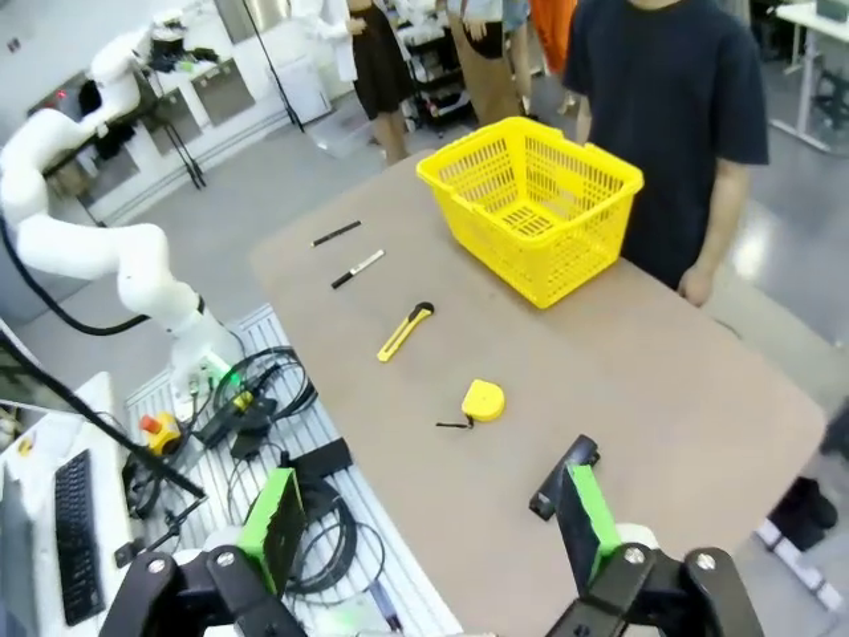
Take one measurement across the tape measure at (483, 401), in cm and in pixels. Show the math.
Real size ≈ 8.4 cm
Opposite edges: (461, 428), (497, 385)
Size in pixels = √((497 - 461)² + (428 - 385)²) = 56 px
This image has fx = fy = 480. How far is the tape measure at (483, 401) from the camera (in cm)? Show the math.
Depth = focal length · real size / size in pixels = 480 · 8.4 / 56 = 72.0 cm
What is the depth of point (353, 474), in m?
0.862
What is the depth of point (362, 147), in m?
3.411
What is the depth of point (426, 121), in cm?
326.2
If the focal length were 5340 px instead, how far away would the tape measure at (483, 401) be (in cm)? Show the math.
Depth = focal length · real size / size in pixels = 5340 · 8.4 / 56 = 801.0 cm
